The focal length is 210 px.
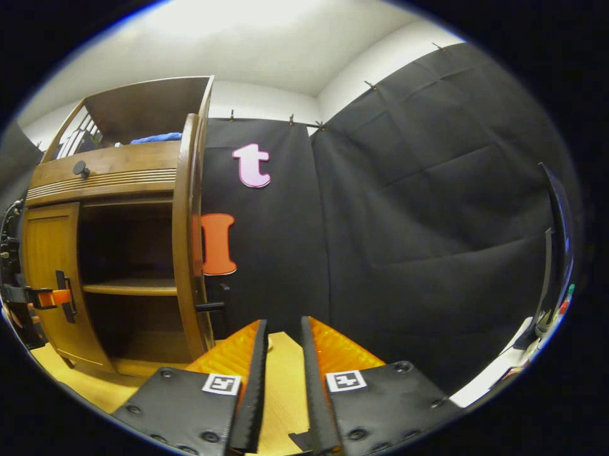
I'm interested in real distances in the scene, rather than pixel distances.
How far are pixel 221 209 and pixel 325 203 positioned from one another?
0.61 metres

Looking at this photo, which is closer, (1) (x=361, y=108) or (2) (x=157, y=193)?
(2) (x=157, y=193)

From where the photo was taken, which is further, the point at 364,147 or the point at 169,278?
the point at 364,147

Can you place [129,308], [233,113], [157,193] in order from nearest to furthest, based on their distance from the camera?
[157,193]
[129,308]
[233,113]

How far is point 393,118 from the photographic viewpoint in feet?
2.60

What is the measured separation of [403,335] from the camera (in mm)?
677

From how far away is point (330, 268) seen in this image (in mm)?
1158

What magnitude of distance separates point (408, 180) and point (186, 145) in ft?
2.78

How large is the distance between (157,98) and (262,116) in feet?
6.09

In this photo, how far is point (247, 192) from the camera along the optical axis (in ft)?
3.54

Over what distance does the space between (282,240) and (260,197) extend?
1.000ft

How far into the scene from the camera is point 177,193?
0.13m

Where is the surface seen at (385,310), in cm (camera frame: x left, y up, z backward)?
(-37.2, -40.8, -78.9)

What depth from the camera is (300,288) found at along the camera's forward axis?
1.09 m

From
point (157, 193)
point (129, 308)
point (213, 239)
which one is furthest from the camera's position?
point (213, 239)

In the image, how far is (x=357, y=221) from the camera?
1.01 meters

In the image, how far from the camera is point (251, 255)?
1.03 meters

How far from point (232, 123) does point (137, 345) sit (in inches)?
59.92

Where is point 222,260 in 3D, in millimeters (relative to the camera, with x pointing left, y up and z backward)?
(413, -190, -960)

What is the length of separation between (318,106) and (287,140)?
1.88 m

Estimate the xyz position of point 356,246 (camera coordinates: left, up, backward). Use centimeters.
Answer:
(-26.5, -10.3, -100.7)

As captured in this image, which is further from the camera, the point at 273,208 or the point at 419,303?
the point at 273,208

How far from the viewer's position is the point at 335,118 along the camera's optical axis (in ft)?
3.92
